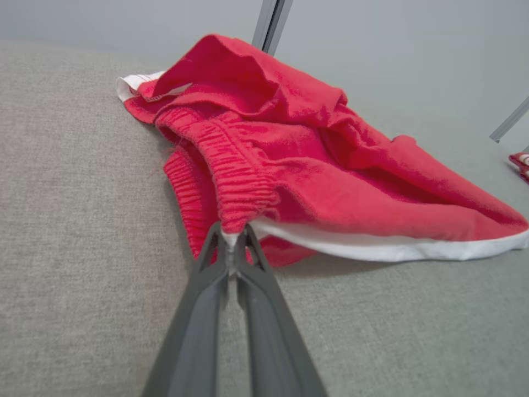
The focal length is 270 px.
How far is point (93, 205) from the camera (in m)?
0.144
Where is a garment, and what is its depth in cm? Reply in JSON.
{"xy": [341, 191], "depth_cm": 15.3}
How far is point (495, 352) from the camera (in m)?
0.156
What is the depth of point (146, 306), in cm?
11.8
